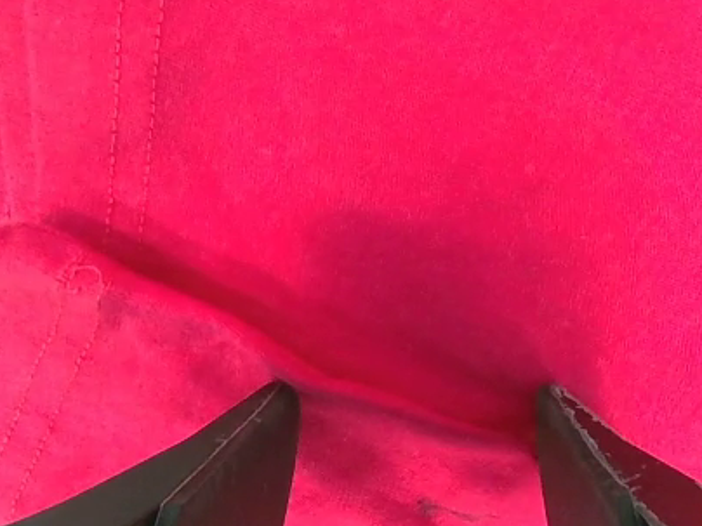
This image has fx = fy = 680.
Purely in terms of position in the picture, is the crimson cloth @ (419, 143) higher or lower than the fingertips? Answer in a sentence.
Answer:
The crimson cloth @ (419, 143) is higher in the picture.
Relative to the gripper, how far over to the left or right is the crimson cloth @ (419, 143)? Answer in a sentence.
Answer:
Taken left-right from the claw, the crimson cloth @ (419, 143) is located 0.1 in right.
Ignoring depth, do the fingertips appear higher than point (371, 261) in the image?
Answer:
No.
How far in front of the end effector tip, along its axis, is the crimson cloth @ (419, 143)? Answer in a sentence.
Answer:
Moving straight along its axis, the tool tip reaches the level of the crimson cloth @ (419, 143) after 0.9 in.
